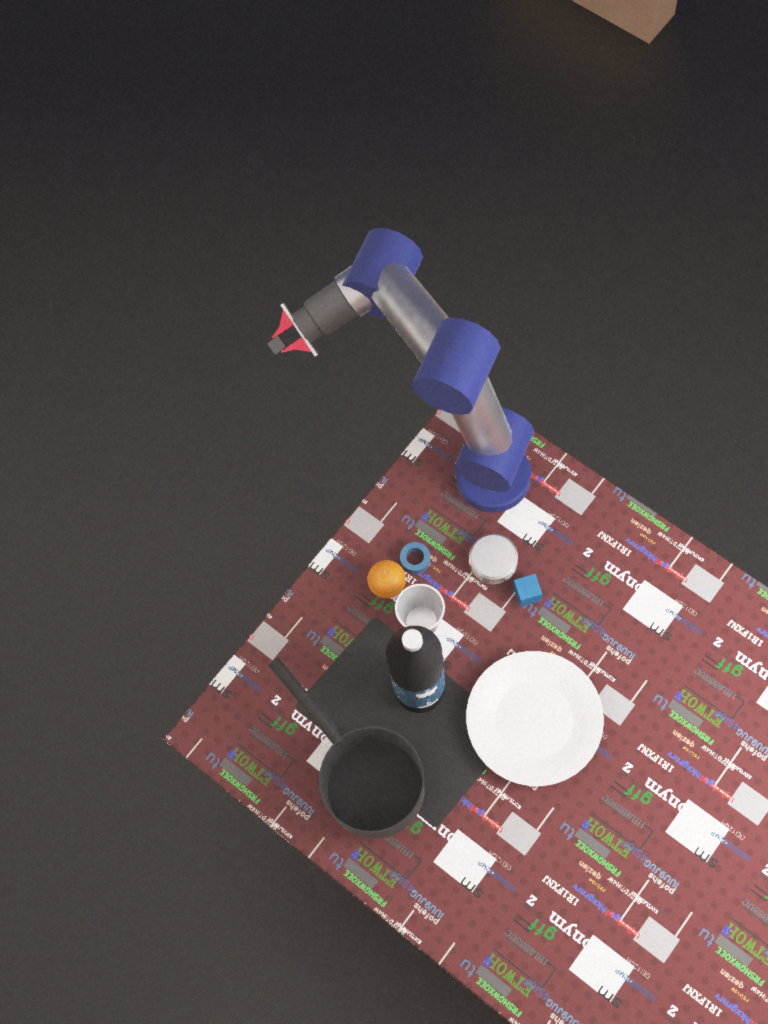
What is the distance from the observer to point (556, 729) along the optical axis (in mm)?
2266

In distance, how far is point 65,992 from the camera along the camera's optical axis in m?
2.917

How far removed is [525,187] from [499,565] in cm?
156.7

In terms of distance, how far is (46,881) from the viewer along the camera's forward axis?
3.003m

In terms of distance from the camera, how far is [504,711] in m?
2.282

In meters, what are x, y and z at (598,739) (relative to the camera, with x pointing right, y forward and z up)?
(0.356, 2.235, -0.377)

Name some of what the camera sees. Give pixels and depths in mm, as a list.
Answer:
- cube [527, 590]: 2321 mm
- can [493, 558]: 2349 mm

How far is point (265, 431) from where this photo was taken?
3366 mm

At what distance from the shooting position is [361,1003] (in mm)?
2872

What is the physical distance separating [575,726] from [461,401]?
1.982 ft

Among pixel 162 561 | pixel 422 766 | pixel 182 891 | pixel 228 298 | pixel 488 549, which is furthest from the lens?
pixel 228 298

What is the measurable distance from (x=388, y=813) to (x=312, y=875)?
2.679 feet

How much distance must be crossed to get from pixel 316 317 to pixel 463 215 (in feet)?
4.652

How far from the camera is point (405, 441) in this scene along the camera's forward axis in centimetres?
333.3

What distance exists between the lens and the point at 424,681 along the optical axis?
6.875 feet

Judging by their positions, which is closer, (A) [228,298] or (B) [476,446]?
(B) [476,446]

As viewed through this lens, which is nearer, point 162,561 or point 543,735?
point 543,735

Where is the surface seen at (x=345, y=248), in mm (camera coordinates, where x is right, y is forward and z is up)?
(-101, 3541, 692)
